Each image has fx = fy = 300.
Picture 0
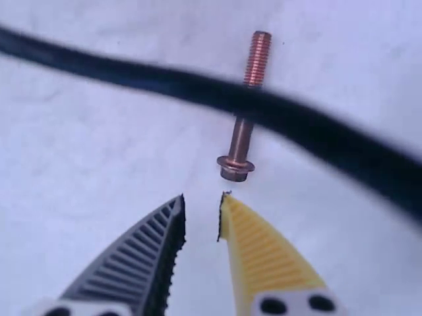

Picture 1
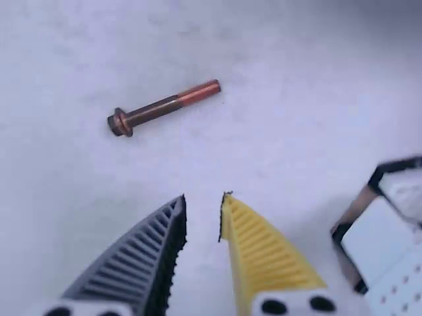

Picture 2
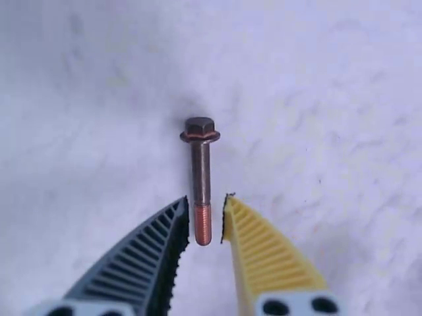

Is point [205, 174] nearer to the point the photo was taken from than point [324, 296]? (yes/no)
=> no
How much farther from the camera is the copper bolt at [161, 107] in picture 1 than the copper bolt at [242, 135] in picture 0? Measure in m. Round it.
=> 0.04 meters
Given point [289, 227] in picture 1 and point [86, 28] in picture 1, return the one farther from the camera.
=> point [289, 227] in picture 1
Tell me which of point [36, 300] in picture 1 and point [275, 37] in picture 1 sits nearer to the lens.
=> point [275, 37] in picture 1
